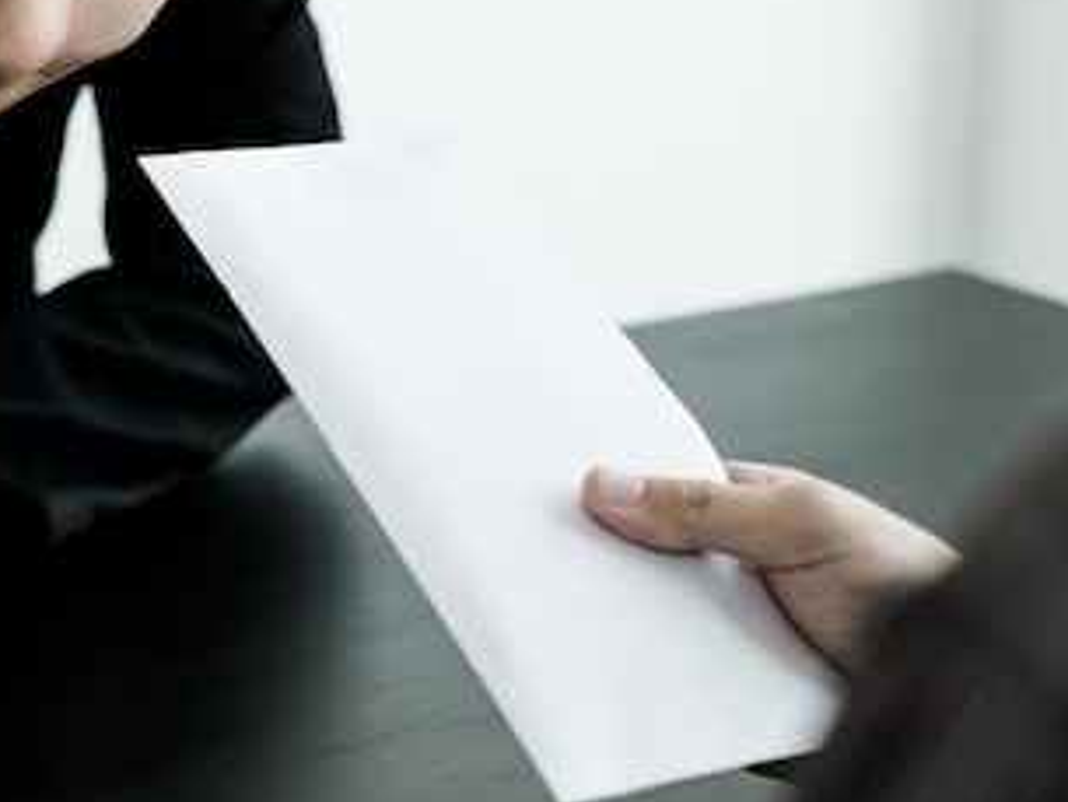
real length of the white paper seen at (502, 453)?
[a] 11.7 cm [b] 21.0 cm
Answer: b
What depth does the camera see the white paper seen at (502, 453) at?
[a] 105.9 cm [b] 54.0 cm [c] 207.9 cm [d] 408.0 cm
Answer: a
